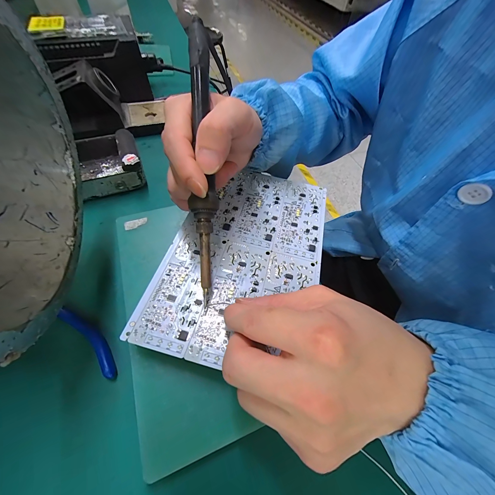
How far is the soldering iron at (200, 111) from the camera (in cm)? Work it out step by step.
Opposite edges: (203, 25), (203, 303)
Actual size across the view ≈ 20.2 cm
Size in the image = 303 − 25 = 278 px
Focal length ≈ 230 px
Distance from the camera = focal length × actual size / size in the image = 230 × 20.2 / 278 = 16.7 cm
